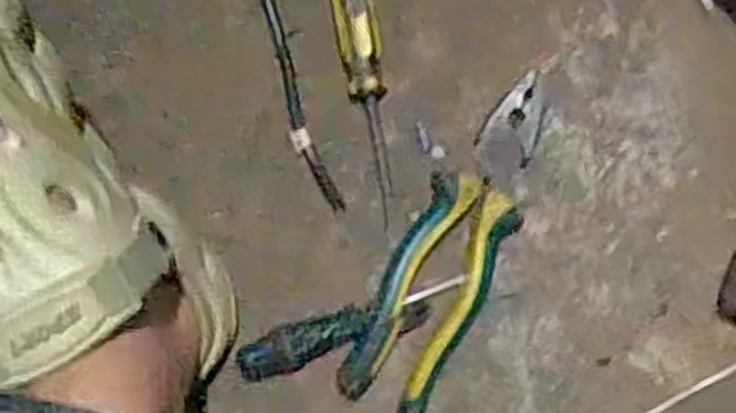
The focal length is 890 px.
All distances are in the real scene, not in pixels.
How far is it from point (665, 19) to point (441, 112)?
0.133 m

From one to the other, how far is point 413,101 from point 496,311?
0.123 m

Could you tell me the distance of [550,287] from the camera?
0.484 metres

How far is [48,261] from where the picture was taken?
1.115 feet

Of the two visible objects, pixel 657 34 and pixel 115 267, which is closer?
pixel 115 267

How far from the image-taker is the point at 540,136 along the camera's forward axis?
0.478 m

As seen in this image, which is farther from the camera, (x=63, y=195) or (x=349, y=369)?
(x=349, y=369)

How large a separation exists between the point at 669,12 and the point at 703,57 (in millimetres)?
31

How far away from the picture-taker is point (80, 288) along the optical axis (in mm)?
340

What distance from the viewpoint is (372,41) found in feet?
1.569

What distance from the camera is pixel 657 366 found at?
0.481 metres

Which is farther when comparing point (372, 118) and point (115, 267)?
point (372, 118)

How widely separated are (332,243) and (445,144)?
0.082 meters

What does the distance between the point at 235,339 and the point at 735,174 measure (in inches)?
11.19

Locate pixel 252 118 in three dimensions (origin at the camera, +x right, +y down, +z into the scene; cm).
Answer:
(-6.4, -4.9, 49.1)

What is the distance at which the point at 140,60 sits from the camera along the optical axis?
493 mm

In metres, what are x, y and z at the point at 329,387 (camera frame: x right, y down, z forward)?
(-0.020, 0.097, 0.479)

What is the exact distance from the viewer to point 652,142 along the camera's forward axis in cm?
48.6

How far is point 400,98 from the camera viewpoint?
0.488 metres

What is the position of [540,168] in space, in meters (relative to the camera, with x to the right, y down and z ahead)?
(0.093, -0.021, 0.483)

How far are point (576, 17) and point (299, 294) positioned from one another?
21.5 centimetres
